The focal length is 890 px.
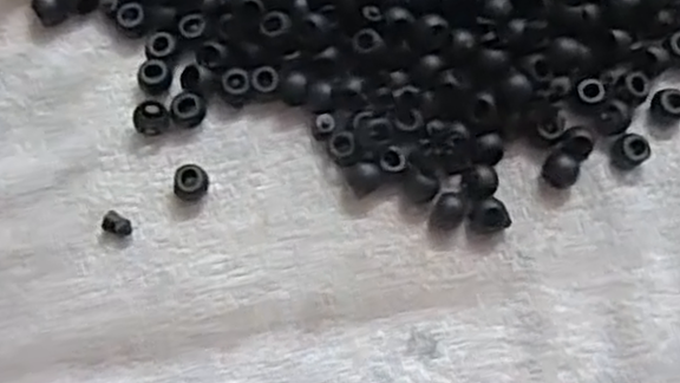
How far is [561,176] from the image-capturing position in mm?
384

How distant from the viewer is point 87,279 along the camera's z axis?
0.368 meters

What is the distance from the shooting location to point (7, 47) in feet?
1.301

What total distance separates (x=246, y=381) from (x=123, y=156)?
111 mm

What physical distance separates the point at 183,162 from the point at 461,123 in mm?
121

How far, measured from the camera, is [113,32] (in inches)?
15.52

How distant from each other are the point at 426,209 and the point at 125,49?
0.500 feet

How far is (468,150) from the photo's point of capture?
15.13 inches

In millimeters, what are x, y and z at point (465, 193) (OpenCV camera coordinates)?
(53, 1, 379)

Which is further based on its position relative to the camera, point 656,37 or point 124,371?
point 656,37

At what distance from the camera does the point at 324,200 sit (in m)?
0.384

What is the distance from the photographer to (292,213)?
15.02 inches

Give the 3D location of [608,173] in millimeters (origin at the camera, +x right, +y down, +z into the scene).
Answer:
(117, -8, 392)

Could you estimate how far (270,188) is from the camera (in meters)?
0.384

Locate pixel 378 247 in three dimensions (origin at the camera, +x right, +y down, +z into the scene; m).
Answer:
(0.016, 0.024, 0.380)

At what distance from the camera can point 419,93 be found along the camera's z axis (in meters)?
0.386

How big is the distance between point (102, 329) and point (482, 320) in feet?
0.515

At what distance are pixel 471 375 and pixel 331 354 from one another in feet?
0.190

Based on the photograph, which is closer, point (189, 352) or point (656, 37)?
point (189, 352)
